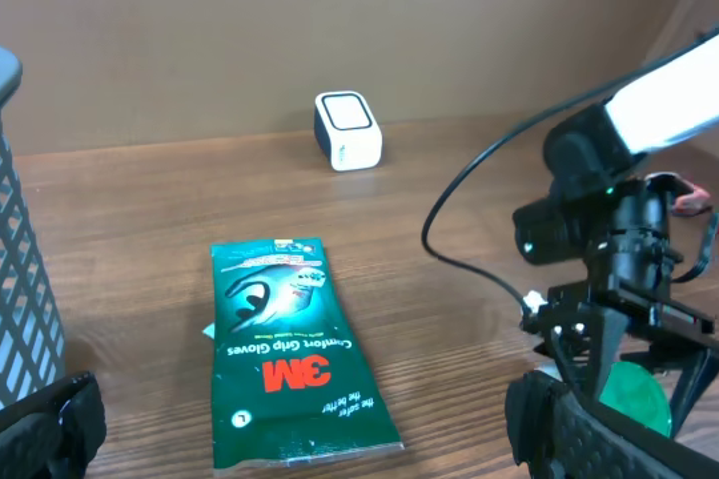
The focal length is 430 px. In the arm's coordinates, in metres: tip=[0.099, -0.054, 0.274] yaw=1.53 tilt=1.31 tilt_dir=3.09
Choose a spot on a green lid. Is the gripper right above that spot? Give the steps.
Green lid: at (633, 394)
Spot straight below the gripper: below the image
Offset right in the image ≈ 0.249 m
Offset up in the image ≈ 0.115 m
Image right, in the arm's axes = (cos(yaw), sin(yaw)) = (cos(1.53), sin(1.53)) = (0.041, 0.999)
Image up, in the arm's axes = (-sin(yaw), cos(yaw)) = (-0.999, 0.041)
Move = offset right × image right + offset up × image up = 0.249 × (0.041, 0.999) + 0.115 × (-0.999, 0.041) = (-0.105, 0.253) m
Target = tip + move = (0.099, -0.054) + (-0.105, 0.253) = (-0.006, 0.199) m
Distance to move = √((-0.105)² + 0.253²) = 0.274 m
Lined up (within 0.02 m)? 0.274 ≥ 0.02, so no
